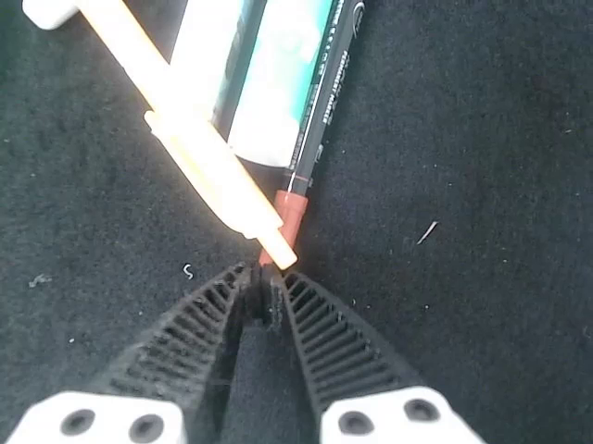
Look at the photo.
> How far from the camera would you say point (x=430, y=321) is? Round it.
About 14 cm from the camera.
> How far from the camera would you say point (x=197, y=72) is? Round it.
About 13 cm from the camera.
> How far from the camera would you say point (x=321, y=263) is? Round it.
About 14 cm from the camera.
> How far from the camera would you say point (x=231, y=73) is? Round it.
About 14 cm from the camera.
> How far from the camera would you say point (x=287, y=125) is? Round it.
About 14 cm from the camera.
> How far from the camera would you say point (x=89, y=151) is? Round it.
About 14 cm from the camera.
